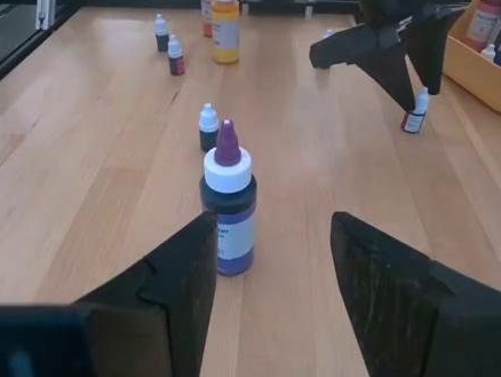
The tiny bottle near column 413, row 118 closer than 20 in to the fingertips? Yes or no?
Yes.
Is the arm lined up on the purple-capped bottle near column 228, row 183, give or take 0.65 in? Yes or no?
No.
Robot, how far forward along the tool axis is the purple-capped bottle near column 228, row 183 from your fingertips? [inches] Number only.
3.7
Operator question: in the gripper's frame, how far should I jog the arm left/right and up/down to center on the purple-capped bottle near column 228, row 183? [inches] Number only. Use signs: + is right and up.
-0.8, -0.9
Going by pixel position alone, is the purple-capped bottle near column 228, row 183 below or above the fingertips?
Above.
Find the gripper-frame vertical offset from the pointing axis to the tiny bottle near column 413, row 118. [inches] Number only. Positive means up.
-1.0
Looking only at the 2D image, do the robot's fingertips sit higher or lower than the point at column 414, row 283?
Higher.
